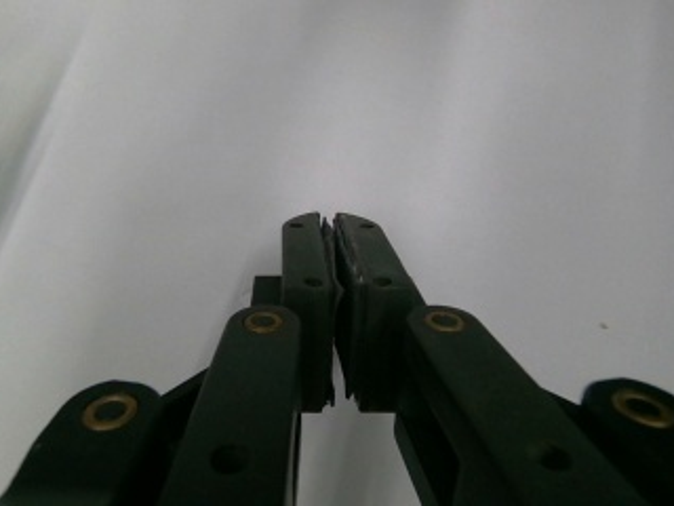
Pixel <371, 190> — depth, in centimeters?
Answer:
12.5 centimeters
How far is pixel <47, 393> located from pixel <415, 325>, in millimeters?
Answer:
90 millimeters
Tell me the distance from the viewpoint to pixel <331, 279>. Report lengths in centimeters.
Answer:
8.3 centimeters
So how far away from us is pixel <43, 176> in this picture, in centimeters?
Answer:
11.6 centimeters
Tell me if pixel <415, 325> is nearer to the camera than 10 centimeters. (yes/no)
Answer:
Yes
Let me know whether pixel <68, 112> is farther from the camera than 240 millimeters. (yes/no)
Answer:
No
